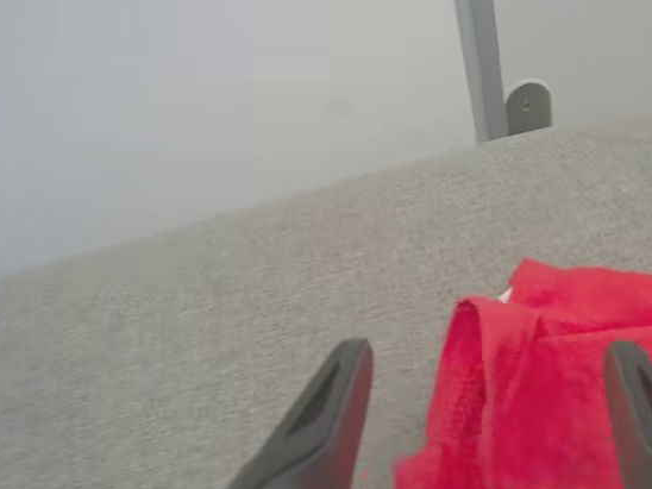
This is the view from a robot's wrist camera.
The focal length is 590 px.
> Would you say the point at (384, 7) or the point at (539, 456) is farther from the camera?
A: the point at (384, 7)
B: the point at (539, 456)
A
> Would you say the point at (470, 101) or the point at (527, 243) is farther from the camera?
A: the point at (470, 101)
B: the point at (527, 243)
A
> Would you say the point at (215, 186) or the point at (401, 330) is farther from the camera?
A: the point at (401, 330)
B: the point at (215, 186)
B
> From the camera, how far is the point at (156, 79)?
A: 27.3 centimeters
B: 42.8 centimeters
B
> Find the real distance, not the image one, between the point at (539, 456) and the point at (470, 101).
A: 36.4 centimeters
B: 79.1 centimeters
A
> Could you tell me how far apart the point at (401, 330) and the point at (215, 186) really are?
A: 41.6 centimeters
B: 28.1 centimeters
B
> Distance between the point at (156, 79) and the point at (527, 243) please
A: 28.3 centimeters
B: 45.5 centimeters
A
